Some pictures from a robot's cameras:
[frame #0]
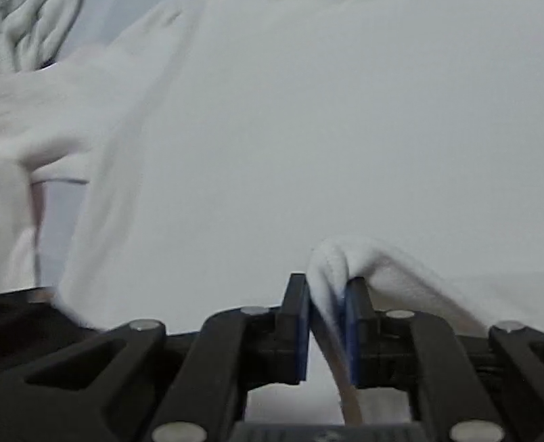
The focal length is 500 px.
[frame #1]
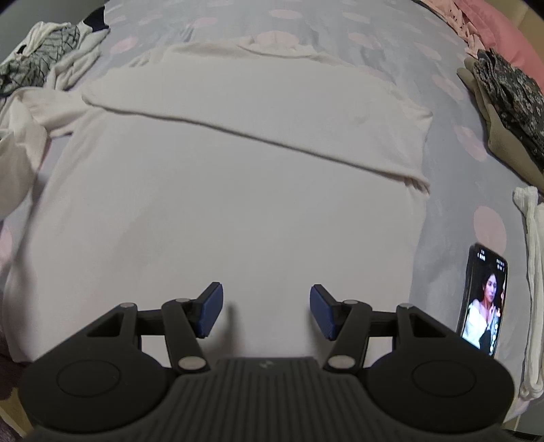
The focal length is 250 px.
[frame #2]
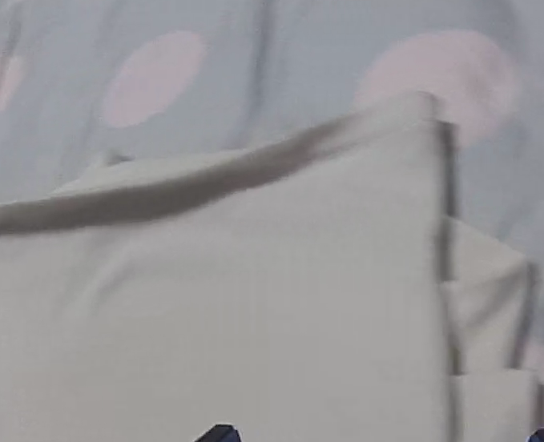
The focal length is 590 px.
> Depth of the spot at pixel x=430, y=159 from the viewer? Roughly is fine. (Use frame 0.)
31 cm
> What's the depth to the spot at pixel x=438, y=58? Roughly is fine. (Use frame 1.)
39 cm
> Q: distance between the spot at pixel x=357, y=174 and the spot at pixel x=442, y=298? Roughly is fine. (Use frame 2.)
7 cm
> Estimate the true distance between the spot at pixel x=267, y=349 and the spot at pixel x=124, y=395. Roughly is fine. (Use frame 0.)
3 cm
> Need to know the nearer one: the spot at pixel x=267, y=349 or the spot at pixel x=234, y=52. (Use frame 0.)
the spot at pixel x=267, y=349
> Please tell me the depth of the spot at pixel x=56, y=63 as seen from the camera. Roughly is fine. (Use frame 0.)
49 cm
